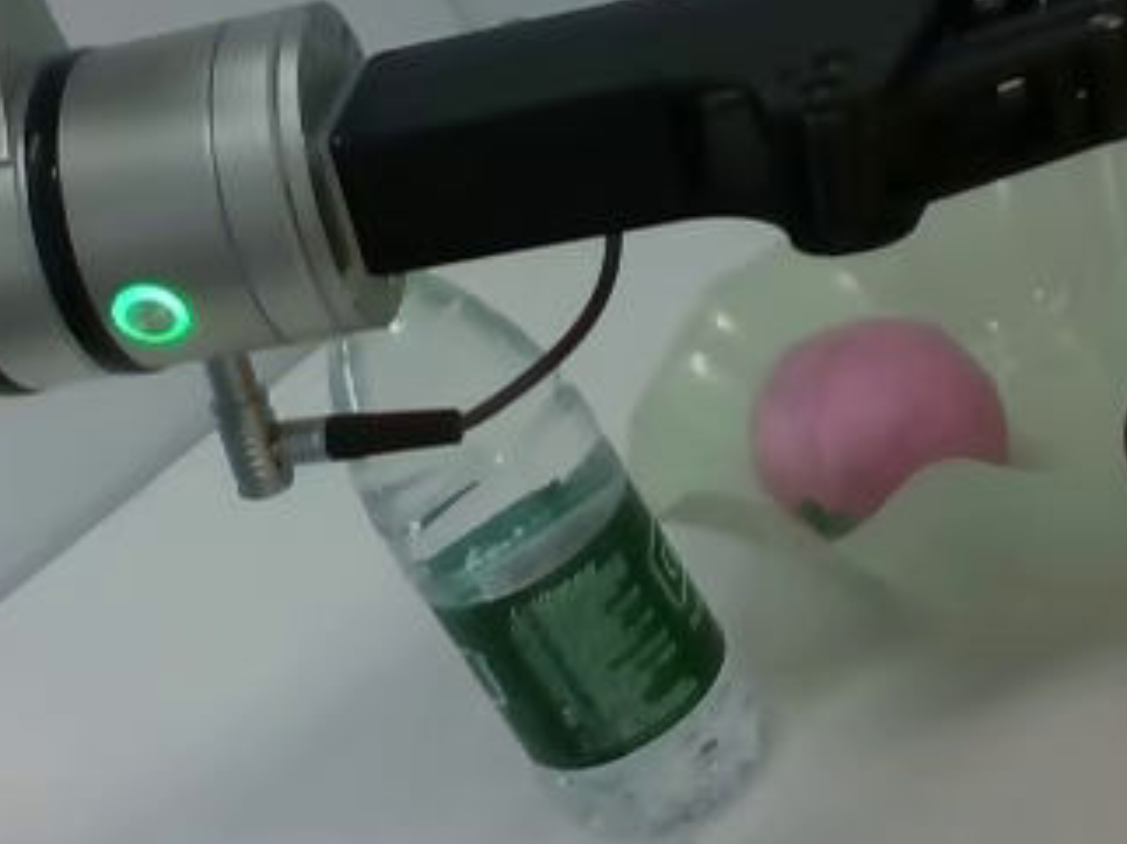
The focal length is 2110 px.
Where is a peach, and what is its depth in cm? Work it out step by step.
Location: (876, 425)
Opposite edges: (754, 466), (982, 367)
Size in the image = sqrt((982 - 754)^2 + (466 - 367)^2) = 249 px
Physical size: about 6.6 cm
Distance from the camera = focal length * physical size / size in the image = 2110 * 6.6 / 249 = 55.9 cm
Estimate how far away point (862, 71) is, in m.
0.337
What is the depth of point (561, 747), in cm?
52.5
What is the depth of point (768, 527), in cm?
55.1
